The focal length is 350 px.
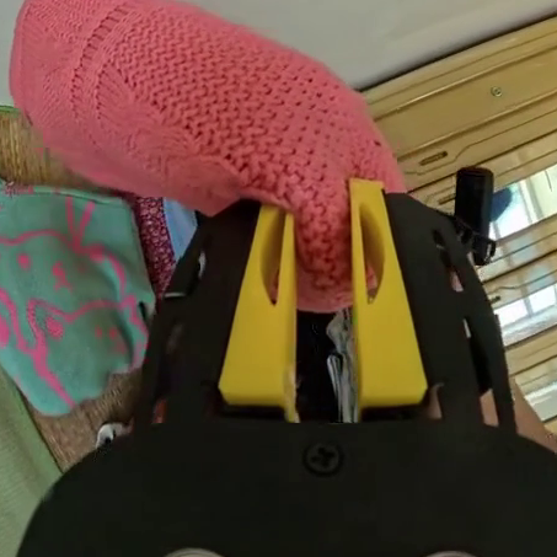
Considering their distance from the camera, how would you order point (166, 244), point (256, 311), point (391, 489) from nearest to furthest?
point (391, 489), point (256, 311), point (166, 244)

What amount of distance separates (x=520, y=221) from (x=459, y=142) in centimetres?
31.5

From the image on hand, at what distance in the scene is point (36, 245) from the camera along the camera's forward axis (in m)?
0.46

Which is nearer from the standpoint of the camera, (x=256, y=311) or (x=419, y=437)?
(x=419, y=437)

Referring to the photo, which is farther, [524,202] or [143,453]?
[524,202]

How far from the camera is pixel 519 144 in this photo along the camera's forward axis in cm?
78.7

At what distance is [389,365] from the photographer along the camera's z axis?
72 mm

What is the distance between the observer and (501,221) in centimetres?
87.9

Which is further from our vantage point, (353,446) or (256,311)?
(256,311)

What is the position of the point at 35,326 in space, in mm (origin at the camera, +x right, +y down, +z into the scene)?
(-362, 88, 454)

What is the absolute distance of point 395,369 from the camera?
0.07 metres

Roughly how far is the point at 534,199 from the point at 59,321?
1.19m

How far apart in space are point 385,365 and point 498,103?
3.464ft

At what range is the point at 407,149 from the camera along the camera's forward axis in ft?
2.85

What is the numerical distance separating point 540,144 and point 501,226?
11.05 inches

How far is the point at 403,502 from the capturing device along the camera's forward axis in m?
0.05

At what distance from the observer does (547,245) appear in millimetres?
855

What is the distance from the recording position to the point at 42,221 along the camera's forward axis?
18.52 inches

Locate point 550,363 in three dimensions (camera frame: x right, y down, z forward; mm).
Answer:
(932, 354, 980)

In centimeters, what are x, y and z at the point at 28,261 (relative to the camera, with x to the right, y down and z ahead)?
(-37.2, -0.6, 44.8)

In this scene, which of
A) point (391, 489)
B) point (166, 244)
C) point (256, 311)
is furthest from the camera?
point (166, 244)

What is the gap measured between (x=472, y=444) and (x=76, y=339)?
0.58m
